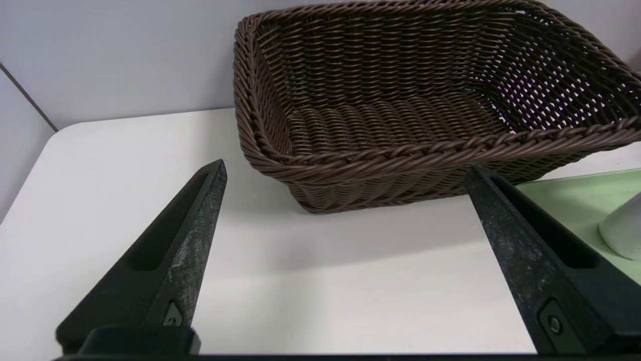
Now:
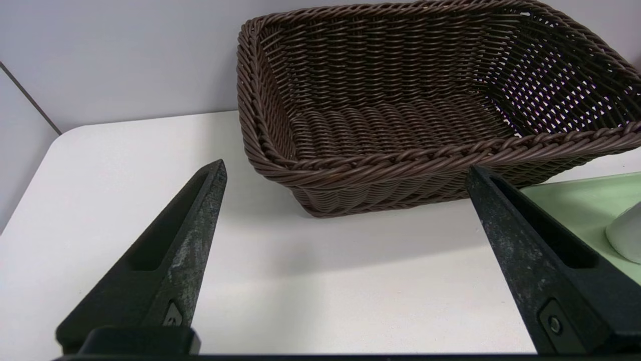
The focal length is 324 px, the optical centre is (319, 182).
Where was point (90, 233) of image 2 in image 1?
[87, 230]
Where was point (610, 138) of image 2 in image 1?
[602, 134]
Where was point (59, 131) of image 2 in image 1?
[55, 128]
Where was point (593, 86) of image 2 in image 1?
[587, 84]
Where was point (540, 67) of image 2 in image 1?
[535, 65]
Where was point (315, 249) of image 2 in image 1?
[311, 246]
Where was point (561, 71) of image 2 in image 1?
[555, 69]
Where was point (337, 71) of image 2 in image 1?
[333, 68]
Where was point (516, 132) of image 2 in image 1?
[511, 130]
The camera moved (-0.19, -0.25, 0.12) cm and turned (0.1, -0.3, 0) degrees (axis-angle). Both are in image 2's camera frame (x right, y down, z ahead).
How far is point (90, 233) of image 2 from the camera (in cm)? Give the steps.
Match in image 1: (87, 230)
Lens distortion: small
Corrected for the turn = (87, 230) rotated by (-0.1, 0.3, 0) degrees = (89, 230)
Shift in y = 230 - 233 = -3 px, too small to triangulate
Depth ≈ 27.4 cm
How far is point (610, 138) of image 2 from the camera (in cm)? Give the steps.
Match in image 1: (602, 134)
Lens distortion: small
Corrected for the turn = (602, 134) rotated by (-0.1, 0.3, 0) degrees = (605, 134)
Shift in x = 605 - 610 = -5 px, too small to triangulate
Depth ≈ 20.0 cm
